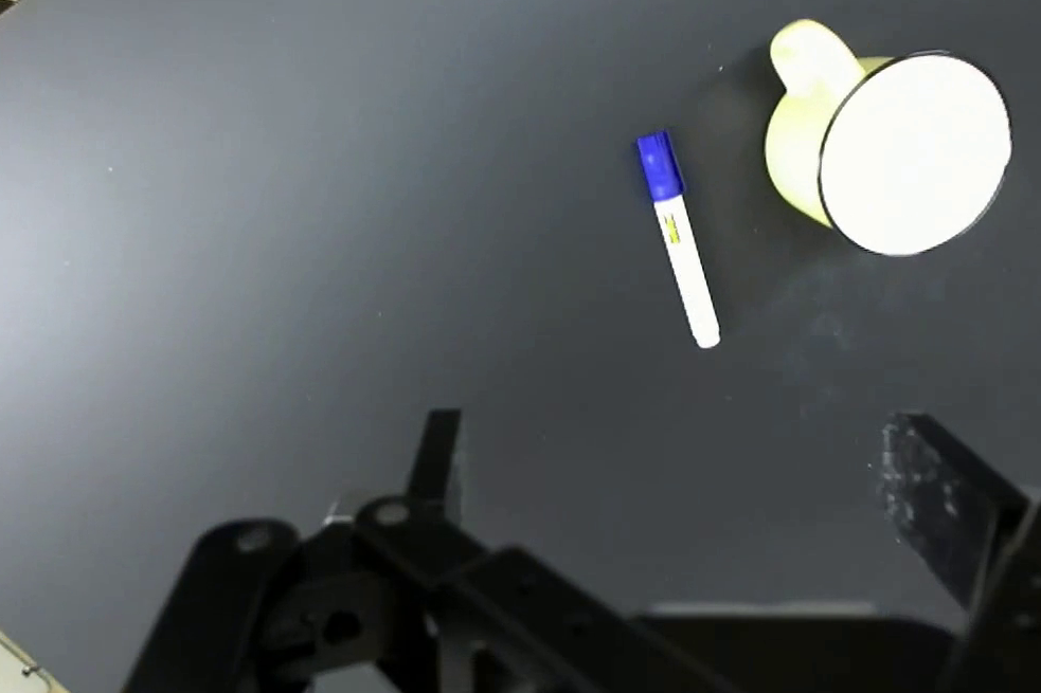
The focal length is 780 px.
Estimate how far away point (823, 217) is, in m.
0.400
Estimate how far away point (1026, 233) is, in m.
0.477
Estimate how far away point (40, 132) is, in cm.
40.7
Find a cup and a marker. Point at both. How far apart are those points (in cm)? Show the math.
Cup: at (889, 144), depth: about 35.9 cm
Marker: at (652, 146), depth: about 42.6 cm
Offset in the image plane: about 10.0 cm
Depth offset = 42.6 - 35.9 = 6.7 cm
Total distance = sqrt(offset in the image plane^2 + depth offset^2) = sqrt(10.0^2 + 6.7^2) = 12.0 cm
